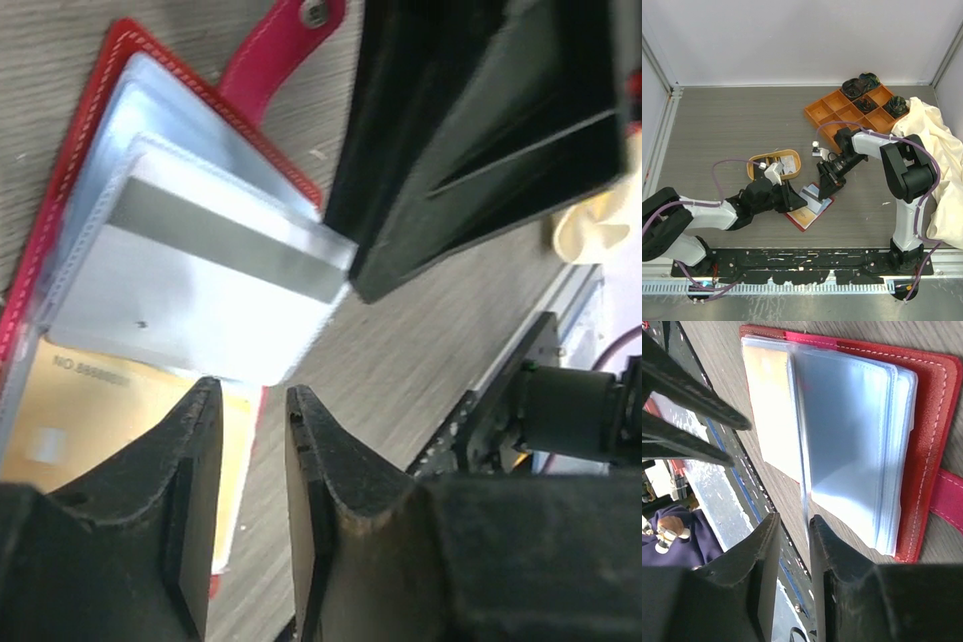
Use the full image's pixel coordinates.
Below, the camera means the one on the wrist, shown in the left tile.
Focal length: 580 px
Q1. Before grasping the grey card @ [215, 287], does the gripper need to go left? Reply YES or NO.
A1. YES.

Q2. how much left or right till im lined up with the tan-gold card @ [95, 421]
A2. Left by 0.04 m.

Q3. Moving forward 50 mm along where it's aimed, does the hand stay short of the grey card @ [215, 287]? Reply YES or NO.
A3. NO.

